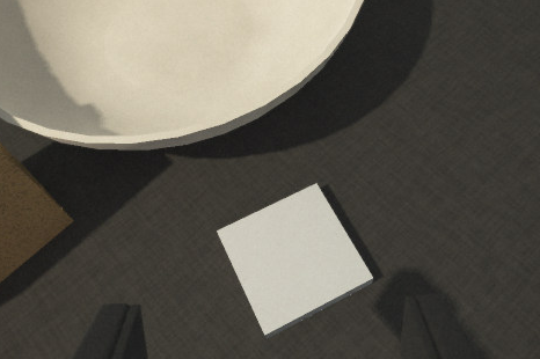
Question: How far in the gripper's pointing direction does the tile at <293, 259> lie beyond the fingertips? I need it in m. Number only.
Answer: 0.083

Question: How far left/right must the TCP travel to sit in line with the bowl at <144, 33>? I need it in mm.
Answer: left by 64

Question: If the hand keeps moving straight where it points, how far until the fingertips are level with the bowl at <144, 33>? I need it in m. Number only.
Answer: 0.190

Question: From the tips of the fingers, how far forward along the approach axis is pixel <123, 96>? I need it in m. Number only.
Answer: 0.156

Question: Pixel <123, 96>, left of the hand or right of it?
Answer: left

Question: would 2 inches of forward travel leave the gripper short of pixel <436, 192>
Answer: Yep.

